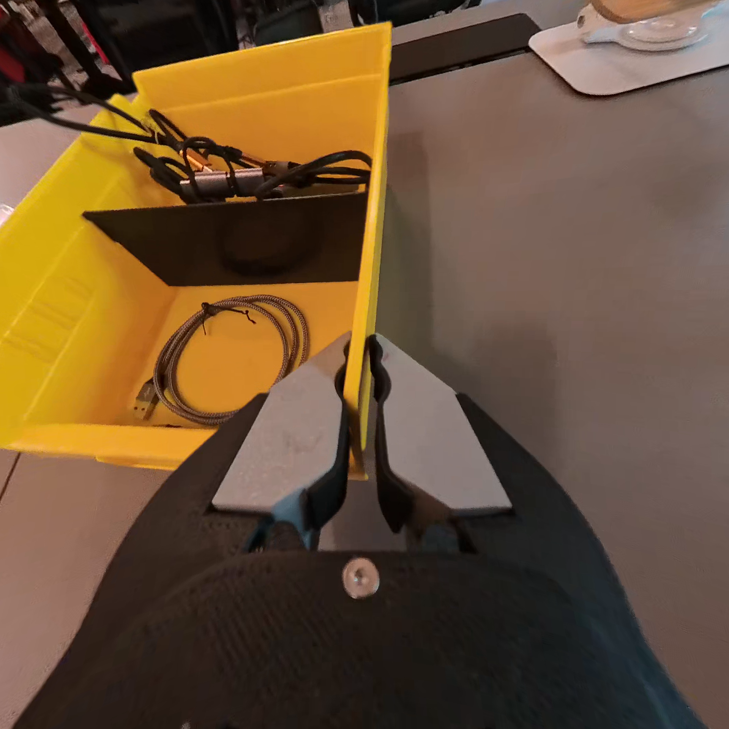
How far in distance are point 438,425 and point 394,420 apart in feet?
0.04

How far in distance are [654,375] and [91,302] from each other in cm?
36.3

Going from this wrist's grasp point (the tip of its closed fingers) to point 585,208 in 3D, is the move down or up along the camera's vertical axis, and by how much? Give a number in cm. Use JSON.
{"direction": "up", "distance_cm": 11.1}

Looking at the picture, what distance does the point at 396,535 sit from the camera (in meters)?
0.16

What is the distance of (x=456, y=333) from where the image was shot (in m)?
0.21

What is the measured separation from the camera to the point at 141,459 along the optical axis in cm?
14.8

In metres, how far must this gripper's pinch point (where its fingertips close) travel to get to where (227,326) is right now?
0.14

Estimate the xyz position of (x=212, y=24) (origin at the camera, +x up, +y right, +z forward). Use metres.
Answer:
(1.675, -0.750, 1.508)

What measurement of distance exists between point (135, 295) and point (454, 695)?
292 millimetres

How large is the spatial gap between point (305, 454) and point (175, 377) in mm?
196

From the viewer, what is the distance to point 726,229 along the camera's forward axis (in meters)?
0.22

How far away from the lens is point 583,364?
0.19m

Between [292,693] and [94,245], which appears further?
[94,245]

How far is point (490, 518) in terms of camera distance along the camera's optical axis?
6.3 cm

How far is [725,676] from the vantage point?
0.12 metres

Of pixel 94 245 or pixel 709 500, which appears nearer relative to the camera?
pixel 709 500

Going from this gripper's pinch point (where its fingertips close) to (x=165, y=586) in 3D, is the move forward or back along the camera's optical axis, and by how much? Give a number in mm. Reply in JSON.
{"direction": "back", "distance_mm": 101}

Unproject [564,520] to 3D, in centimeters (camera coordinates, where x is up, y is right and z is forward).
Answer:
(-3.2, 4.0, 6.2)

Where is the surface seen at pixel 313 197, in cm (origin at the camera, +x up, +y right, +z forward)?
(9.7, -3.0, 17.8)

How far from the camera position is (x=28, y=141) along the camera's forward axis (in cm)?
48.6

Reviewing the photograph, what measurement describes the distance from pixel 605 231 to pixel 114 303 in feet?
1.22

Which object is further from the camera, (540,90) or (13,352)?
(540,90)

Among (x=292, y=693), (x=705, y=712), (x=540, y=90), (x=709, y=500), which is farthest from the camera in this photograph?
(x=540, y=90)

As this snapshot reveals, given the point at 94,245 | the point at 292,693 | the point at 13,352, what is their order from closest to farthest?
the point at 292,693 → the point at 13,352 → the point at 94,245

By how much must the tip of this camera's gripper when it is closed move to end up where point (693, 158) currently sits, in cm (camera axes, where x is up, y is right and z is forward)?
(15.6, 27.1, 9.9)

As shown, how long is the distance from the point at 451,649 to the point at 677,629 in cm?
16.9

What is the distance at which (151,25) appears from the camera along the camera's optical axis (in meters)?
1.43
